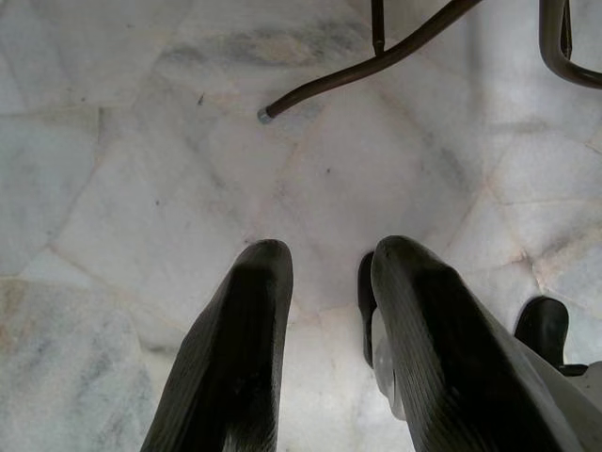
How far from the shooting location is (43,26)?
0.835 m

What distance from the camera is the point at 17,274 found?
74.2cm

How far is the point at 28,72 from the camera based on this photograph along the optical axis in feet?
2.679

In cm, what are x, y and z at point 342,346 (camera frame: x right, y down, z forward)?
(6.4, 20.8, 66.7)

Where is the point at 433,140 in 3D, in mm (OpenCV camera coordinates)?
(224, -148, 682)

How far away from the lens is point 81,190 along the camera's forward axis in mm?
743

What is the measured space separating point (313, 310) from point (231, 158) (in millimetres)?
309

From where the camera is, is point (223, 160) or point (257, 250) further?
point (223, 160)

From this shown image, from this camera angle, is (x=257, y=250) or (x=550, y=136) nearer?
(x=257, y=250)

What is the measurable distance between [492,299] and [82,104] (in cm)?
85.3

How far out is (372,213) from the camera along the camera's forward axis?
67.9 cm

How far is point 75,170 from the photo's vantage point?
75.0cm

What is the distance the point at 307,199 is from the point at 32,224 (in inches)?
21.13

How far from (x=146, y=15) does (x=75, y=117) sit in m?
0.248

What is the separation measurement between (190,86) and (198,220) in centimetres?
25.8

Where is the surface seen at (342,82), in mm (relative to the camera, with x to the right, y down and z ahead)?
(59, -226, 615)

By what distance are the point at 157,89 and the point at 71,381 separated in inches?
22.45

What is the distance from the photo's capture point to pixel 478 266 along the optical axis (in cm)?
66.2

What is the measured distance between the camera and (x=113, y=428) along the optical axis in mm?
703

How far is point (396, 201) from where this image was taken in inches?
26.69
